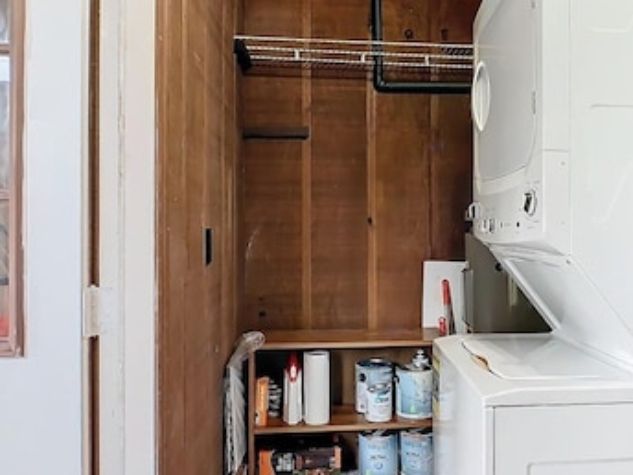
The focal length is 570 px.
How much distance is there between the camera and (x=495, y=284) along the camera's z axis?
7.36 feet

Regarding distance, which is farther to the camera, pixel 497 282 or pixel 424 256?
pixel 424 256

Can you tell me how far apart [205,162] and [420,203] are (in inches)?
47.4

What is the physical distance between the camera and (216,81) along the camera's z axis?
2.10 meters

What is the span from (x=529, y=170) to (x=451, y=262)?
1.37 m

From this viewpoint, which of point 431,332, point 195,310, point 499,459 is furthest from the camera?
point 431,332

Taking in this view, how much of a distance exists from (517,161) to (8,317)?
1.29 metres

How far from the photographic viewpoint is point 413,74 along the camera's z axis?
8.94 feet

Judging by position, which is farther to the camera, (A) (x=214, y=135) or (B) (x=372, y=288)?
(B) (x=372, y=288)

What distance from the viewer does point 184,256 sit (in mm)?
1599

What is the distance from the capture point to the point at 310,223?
2738mm

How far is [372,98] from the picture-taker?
272cm

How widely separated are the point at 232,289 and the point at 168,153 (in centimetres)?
112

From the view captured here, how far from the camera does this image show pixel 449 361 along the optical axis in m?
1.68

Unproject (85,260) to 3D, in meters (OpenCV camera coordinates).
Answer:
(-0.51, 0.05, 1.36)

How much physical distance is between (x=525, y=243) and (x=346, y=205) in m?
1.36

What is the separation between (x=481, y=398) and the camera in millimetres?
1285

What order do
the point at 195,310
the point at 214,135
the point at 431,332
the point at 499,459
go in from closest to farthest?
the point at 499,459
the point at 195,310
the point at 214,135
the point at 431,332

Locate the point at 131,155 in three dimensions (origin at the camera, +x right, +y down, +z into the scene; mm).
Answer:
(-413, -186, 1370)

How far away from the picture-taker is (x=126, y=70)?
1369mm

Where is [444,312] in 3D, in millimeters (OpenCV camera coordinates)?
(607, 351, 2606)

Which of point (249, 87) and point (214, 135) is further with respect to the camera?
point (249, 87)

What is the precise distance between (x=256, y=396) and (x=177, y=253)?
1179 millimetres
